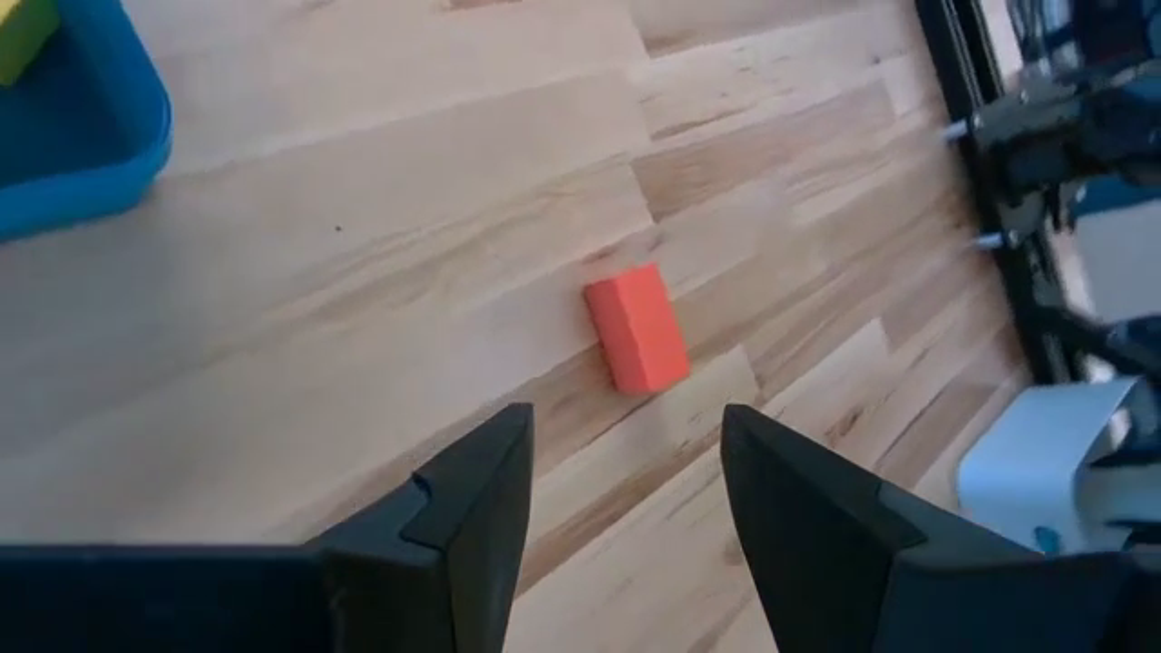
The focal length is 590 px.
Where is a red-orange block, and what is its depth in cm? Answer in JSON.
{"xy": [637, 327], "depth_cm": 29.0}
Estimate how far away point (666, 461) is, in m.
0.329
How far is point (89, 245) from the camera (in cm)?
20.4
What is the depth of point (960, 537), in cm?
6.1
